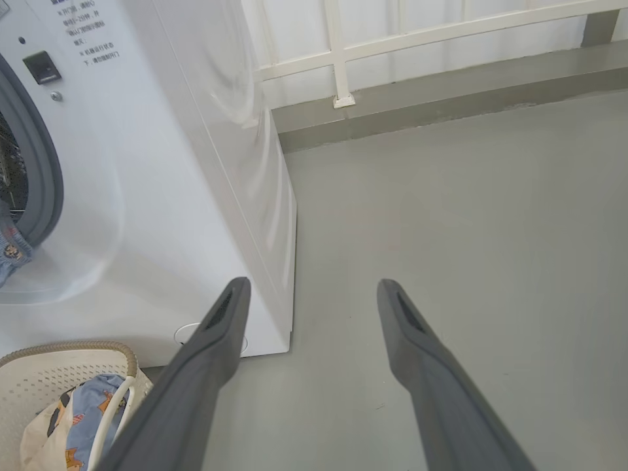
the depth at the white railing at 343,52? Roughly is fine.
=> About 95 cm.
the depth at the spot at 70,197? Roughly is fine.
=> About 32 cm.
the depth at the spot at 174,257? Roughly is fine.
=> About 35 cm.
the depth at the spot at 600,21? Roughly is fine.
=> About 101 cm.
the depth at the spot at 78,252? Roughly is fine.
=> About 37 cm.
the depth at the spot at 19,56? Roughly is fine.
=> About 23 cm.
